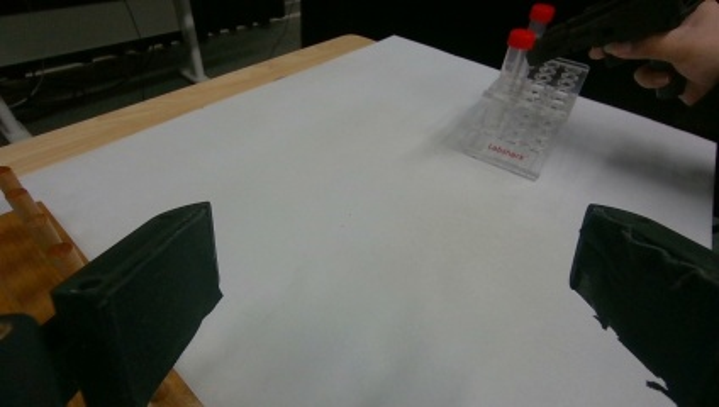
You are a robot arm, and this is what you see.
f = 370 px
Using depth, how far is pixel (234, 46) from pixel (372, 112)? Use m.
~2.045 metres
Using depth, how far is pixel (443, 267) from pixel (134, 117)? Use m.
~0.396 metres
Using depth, how far is pixel (360, 143) from pixel (258, 72)? Use m.
~0.256 metres
What distance is pixel (258, 72) from the camera at? Use m.
~0.555 metres
Can you see whether pixel (360, 143) or pixel (297, 228) is farther from the camera?
pixel (360, 143)
Pixel (372, 112) or pixel (443, 267), farther from camera?
pixel (372, 112)
Is pixel (234, 46) or pixel (134, 117) the nearer one?
pixel (134, 117)
